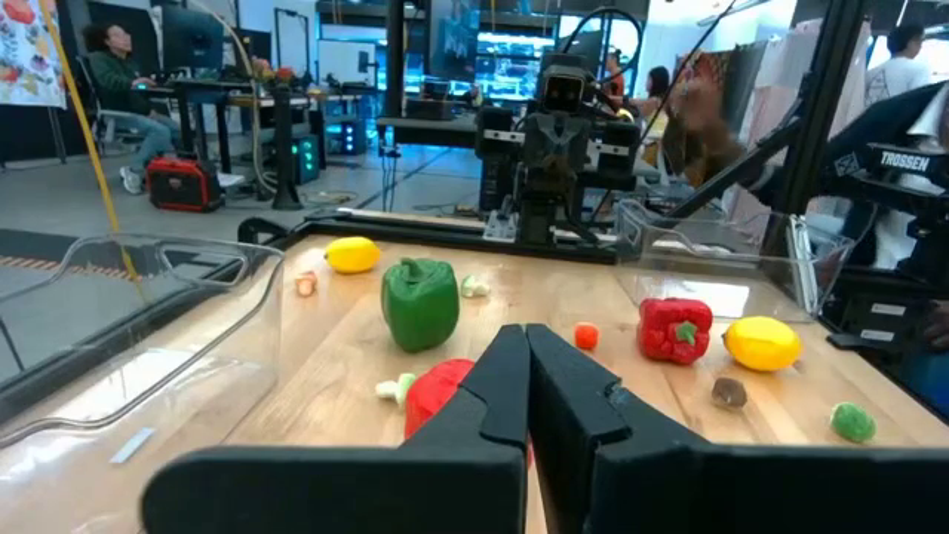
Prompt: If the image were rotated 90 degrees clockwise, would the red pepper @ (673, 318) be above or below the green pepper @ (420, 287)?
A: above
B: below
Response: B: below

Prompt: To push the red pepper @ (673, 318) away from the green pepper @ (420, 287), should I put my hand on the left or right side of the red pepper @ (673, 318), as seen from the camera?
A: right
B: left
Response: B: left

